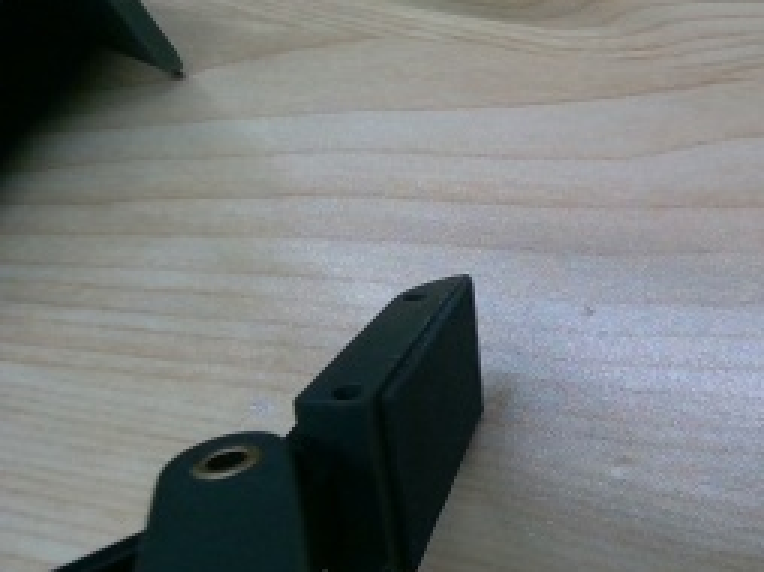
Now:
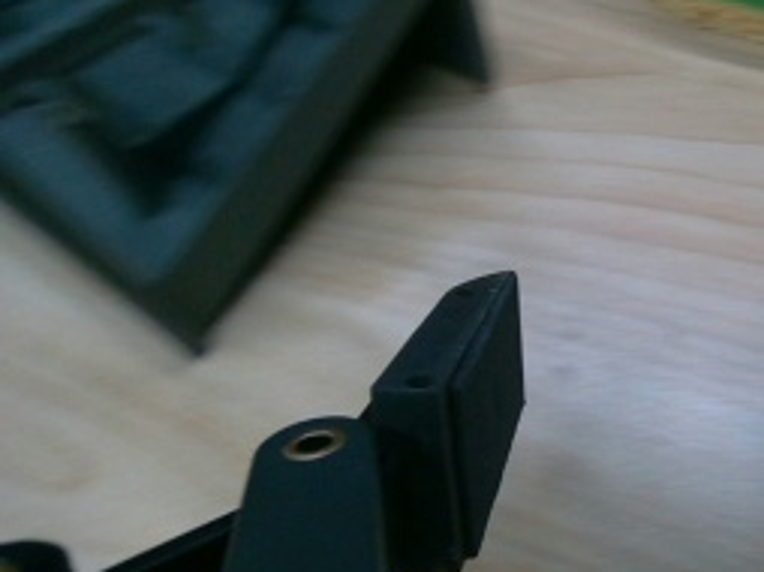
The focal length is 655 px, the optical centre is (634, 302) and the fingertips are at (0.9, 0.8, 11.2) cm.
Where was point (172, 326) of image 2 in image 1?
out of view
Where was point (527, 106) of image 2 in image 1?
[231, 91]
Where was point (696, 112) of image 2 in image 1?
[429, 77]
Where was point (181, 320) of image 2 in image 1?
out of view
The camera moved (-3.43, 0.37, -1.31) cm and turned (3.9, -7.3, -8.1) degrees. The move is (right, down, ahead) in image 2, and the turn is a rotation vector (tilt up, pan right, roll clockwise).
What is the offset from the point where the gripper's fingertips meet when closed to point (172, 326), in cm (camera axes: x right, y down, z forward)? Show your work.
Match in image 1: out of view, so can't triangulate
Estimated depth ~ 12.2 cm
Right of the camera = (x - centre x) * depth / focal length = (172 - 634) * 12.2 / 655 = -8.6 cm
Down from the camera = (y - centre y) * depth / focal length = (326 - 302) * 12.2 / 655 = 0.4 cm
Offset = (right, down, depth) - fingertips = (-8.6, 0.4, 12.2) - (0.9, 0.8, 11.2) = (-9.5, -0.4, 1.0) cm
Would closing now pinch that exact spot? no
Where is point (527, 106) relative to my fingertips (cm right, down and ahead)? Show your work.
Match in image 1: (231, 91)
Lens distortion: small
Without the rotation = (231, 91) rotated by (-3.9, 7.3, 8.1) degrees = (372, 106)
Disparity in x = 372 - 527 = -155 px
Pixels from centre = 372 - 634 = -262 px
Depth = (focal length * move right - pixels from centre * move ahead) / disparity = (655 * (-3.43) - (-262) * (-1.31)) / (-155) = (-2246.65 - 343.22) / (-155) = -2589.87 / (-155) = 16.7 cm
Right of the camera = (x - centre x) * depth / focal length = (527 - 634) * 16.7 / 655 = -2.7 cm
Down from the camera = (y - centre y) * depth / focal length = (106 - 302) * 16.7 / 655 = -5.0 cm
Offset = (right, down, depth) - fingertips = (-2.7, -5.0, 16.7) - (0.9, 0.8, 11.2) = (-3.6, -5.8, 5.5) cm
Would closing now pinch that exact spot? no
